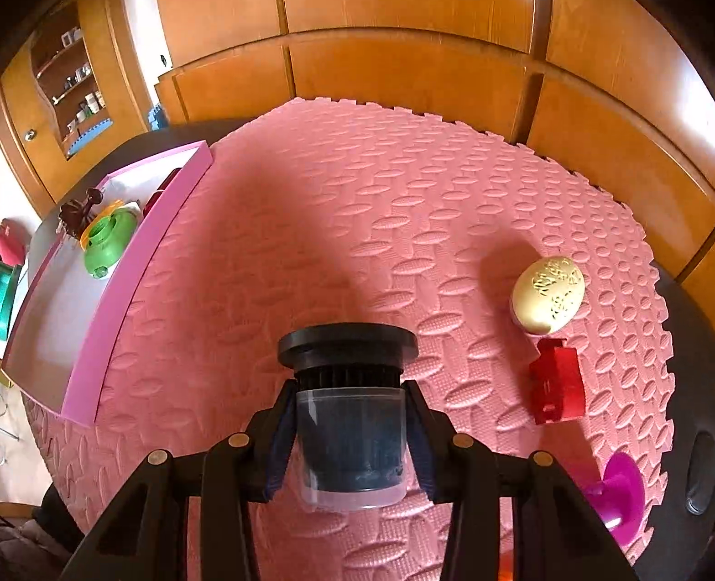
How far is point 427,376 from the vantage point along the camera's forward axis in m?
0.138

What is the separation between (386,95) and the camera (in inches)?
13.90

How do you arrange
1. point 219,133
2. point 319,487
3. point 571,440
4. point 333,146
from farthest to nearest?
point 219,133 > point 333,146 > point 571,440 > point 319,487

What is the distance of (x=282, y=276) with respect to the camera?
17.6 cm

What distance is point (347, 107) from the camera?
35.6cm

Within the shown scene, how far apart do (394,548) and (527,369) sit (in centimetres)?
12.0

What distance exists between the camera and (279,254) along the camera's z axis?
187mm

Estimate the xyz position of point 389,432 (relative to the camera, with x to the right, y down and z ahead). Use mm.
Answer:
(11, 46, 83)

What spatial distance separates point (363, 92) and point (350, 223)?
30.9 centimetres

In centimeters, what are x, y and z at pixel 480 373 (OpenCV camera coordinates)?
(6.7, 4.4, 13.8)

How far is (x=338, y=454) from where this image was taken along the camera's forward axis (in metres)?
0.077

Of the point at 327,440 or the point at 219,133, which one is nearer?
the point at 327,440

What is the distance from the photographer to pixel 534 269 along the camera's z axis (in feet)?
0.485

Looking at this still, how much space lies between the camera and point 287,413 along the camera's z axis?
88mm

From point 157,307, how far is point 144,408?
0.073 m

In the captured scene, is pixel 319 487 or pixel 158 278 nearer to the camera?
pixel 319 487

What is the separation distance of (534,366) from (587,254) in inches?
5.85

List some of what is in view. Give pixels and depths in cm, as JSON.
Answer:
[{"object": "red block", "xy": [557, 386], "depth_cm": 10.2}, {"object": "pink foam mat", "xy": [356, 222], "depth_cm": 20.3}, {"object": "gold egg", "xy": [549, 295], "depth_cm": 13.3}, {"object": "black lid", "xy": [348, 347], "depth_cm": 9.2}]
